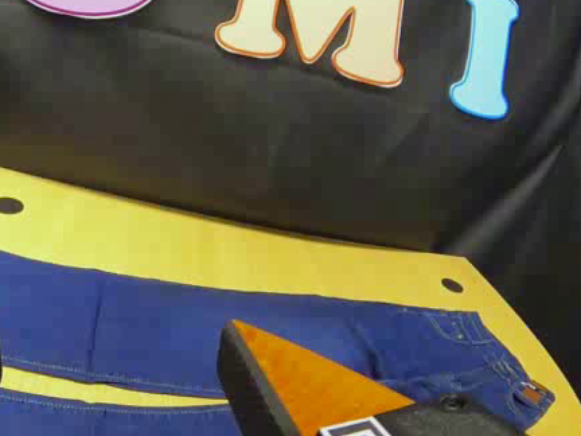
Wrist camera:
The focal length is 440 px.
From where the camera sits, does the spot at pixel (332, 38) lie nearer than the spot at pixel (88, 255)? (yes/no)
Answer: No
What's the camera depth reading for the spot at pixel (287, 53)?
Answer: The spot at pixel (287, 53) sits 51.5 cm from the camera.
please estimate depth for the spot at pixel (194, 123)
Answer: The spot at pixel (194, 123) lies at roughly 52.6 cm from the camera.
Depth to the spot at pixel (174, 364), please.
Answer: The distance between the camera and the spot at pixel (174, 364) comes out to 37.7 cm.
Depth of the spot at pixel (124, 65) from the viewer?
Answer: The photo places the spot at pixel (124, 65) at a depth of 45.7 cm.
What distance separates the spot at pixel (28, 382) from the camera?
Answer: The camera sees the spot at pixel (28, 382) at a depth of 28.5 cm.
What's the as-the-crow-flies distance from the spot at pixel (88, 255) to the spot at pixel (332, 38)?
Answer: The 3D distance between the spot at pixel (88, 255) and the spot at pixel (332, 38) comes to 43.7 cm.
